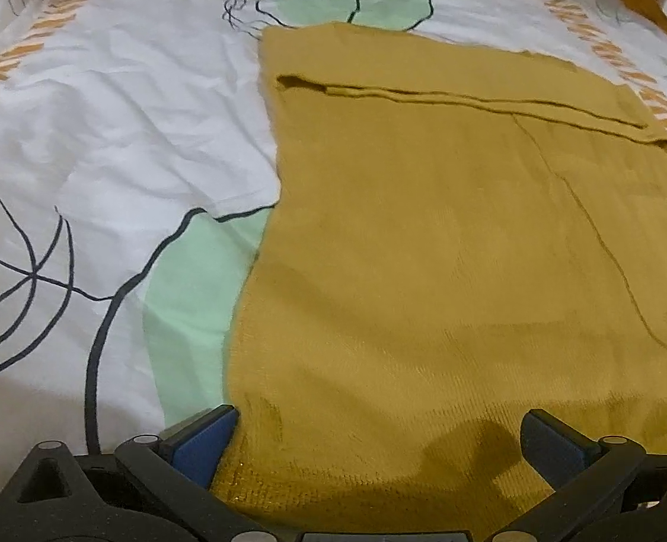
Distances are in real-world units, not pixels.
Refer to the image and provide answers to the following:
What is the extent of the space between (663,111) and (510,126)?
29.9 cm

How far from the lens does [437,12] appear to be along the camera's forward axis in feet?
1.58

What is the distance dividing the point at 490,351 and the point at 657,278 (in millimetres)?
137

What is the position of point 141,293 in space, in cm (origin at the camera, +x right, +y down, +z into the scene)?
(-7.6, 0.8, 16.3)

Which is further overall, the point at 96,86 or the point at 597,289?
the point at 96,86

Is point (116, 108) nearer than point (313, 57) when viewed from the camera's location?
Yes

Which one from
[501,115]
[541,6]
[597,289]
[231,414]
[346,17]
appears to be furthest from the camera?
[541,6]

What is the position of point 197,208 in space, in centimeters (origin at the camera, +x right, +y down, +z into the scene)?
(-6.7, -3.1, 21.0)

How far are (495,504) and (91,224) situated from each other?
20.7 cm

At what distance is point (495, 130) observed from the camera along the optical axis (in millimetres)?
299

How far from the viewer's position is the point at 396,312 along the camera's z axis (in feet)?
0.60

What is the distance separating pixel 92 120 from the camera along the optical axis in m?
0.27

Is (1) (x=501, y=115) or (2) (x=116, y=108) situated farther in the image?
(1) (x=501, y=115)

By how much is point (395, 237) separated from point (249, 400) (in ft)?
0.36

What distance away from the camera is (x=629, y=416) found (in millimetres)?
143

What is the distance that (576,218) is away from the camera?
24.0 cm

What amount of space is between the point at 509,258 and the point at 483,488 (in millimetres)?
121

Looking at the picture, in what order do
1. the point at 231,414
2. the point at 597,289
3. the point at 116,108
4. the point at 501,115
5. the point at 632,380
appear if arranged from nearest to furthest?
the point at 231,414 < the point at 632,380 < the point at 597,289 < the point at 116,108 < the point at 501,115

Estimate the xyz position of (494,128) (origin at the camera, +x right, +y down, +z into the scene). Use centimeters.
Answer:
(11.6, -10.8, 30.1)

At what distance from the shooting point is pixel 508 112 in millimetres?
322

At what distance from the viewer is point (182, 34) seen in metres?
0.38

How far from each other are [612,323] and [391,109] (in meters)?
0.21

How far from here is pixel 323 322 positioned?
173 millimetres
